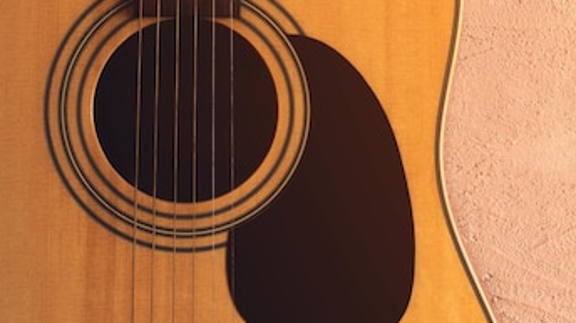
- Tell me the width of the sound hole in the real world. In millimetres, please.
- Approximately 104 millimetres
